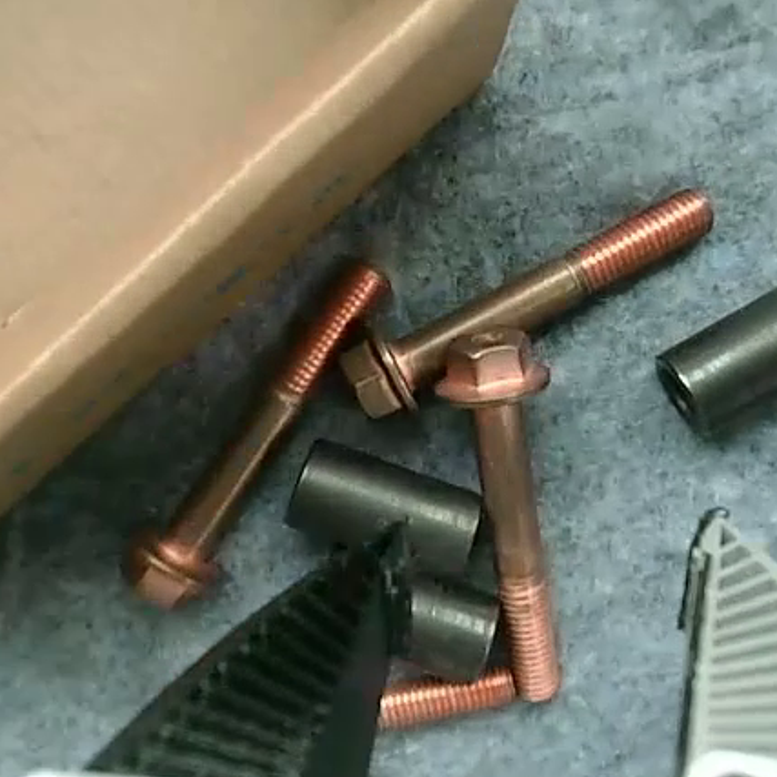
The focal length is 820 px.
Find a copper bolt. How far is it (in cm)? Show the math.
Pixel: (386, 372)
Edge pixels: (356, 389), (712, 223)
Size in pixels = sqrt((712 - 356)^2 + (389 - 223)^2) = 393 px
Actual size ≈ 7.7 cm
Depth = focal length * actual size / size in pixels = 820 * 7.7 / 393 = 16.1 cm
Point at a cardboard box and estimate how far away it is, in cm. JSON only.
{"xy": [95, 162], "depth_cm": 16.2}
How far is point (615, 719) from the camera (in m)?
0.172
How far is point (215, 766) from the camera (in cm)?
8.3
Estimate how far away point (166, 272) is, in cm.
11.0
